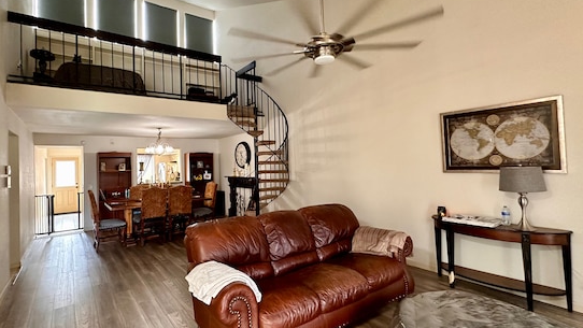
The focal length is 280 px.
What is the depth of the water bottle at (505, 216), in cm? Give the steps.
Opposite edges: (505, 205), (506, 225)
Actual size: about 22.2 cm
Size in pixels = sqrt((506 - 505)^2 + (225 - 205)^2) = 20 px
Distance = focal length * actual size / size in pixels = 280 * 22.2 / 20 = 310.8 cm
